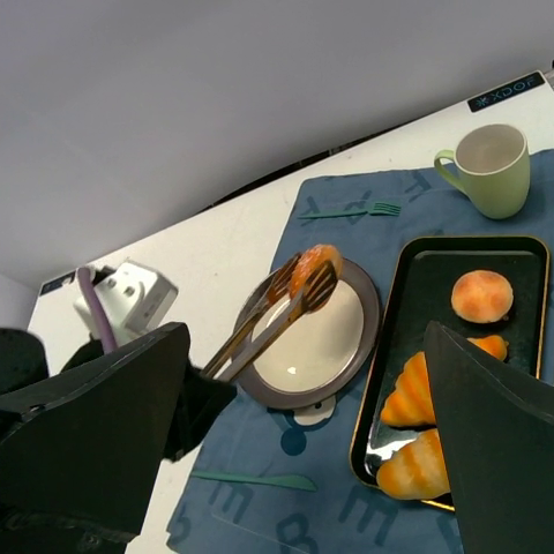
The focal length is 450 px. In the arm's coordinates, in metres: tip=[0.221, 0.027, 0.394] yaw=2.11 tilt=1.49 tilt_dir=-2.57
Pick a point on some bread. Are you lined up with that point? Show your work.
Bread: pixel (315, 263)
Where the gripper would land if lowered vertically: (495, 499)
Error right in the picture ≈ -0.115 m
Error up in the picture ≈ 0.215 m
Picture right, in the arm's axes = (cos(yaw), sin(yaw)) = (cos(2.11), sin(2.11)) = (-0.513, 0.858)
Picture up, in the arm's axes = (-sin(yaw), cos(yaw)) = (-0.858, -0.513)
Move = error right × picture right + error up × picture up = -0.115 × (-0.513, 0.858) + 0.215 × (-0.858, -0.513) = (-0.125, -0.209) m
Goal = tip + move = (0.221, 0.027) + (-0.125, -0.209) = (0.096, -0.182) m
Distance to move = √((-0.125)² + (-0.209)²) = 0.244 m
Lined up (within 0.02 m)? 0.244 ≥ 0.02, so no
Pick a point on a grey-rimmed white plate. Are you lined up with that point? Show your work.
Grey-rimmed white plate: pixel (367, 302)
Where the gripper would land if lowered vertically: (495, 499)
Error right in the picture ≈ -0.109 m
Error up in the picture ≈ 0.238 m
Picture right, in the arm's axes = (cos(yaw), sin(yaw)) = (cos(2.11), sin(2.11)) = (-0.513, 0.858)
Picture up, in the arm's axes = (-sin(yaw), cos(yaw)) = (-0.858, -0.513)
Move = error right × picture right + error up × picture up = -0.109 × (-0.513, 0.858) + 0.238 × (-0.858, -0.513) = (-0.148, -0.216) m
Goal = tip + move = (0.221, 0.027) + (-0.148, -0.216) = (0.073, -0.189) m
Distance to move = √((-0.148)² + (-0.216)²) = 0.262 m
Lined up (within 0.02 m)? 0.262 ≥ 0.02, so no
